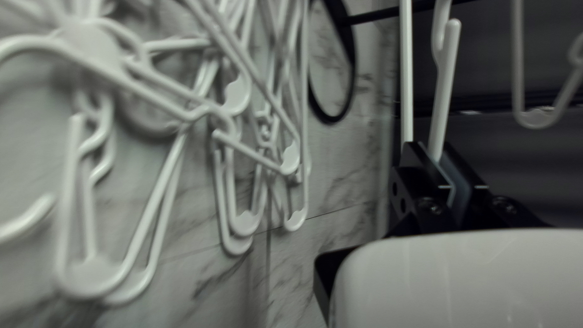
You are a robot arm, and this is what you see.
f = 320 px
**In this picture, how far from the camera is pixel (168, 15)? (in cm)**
20.2 centimetres.

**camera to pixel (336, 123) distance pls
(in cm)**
40.5 centimetres.

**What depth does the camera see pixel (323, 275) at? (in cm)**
9.6 centimetres.

